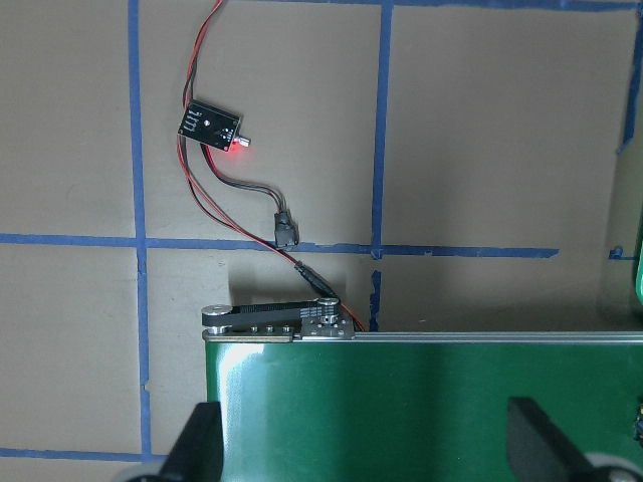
farther from camera (the surface at 56,379 vs the surface at 572,373) - The surface at 56,379.
Euclidean distance the surface at 137,250 to the surface at 56,379 - 7 in.
the surface at 297,213 distance to camera - 19 in.
the surface at 203,352 z distance from camera - 19 in.
the surface at 523,142 camera depth - 18 in.
camera-to-surface at 280,297 distance - 19 in.
